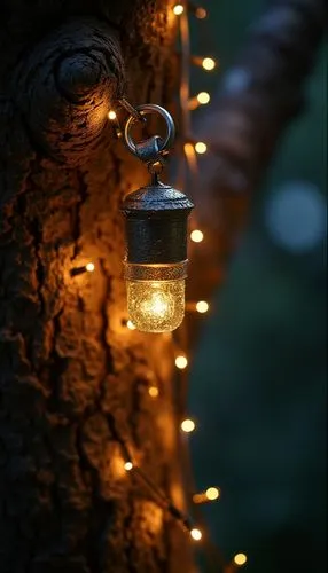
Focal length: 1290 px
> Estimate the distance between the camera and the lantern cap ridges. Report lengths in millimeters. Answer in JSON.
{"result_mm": 750}
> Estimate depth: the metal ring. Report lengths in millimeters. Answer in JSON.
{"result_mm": 776}
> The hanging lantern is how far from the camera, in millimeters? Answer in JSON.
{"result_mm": 755}
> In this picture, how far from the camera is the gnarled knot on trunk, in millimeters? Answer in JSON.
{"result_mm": 719}
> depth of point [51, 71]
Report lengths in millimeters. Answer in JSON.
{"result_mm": 724}
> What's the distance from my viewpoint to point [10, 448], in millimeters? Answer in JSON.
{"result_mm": 800}
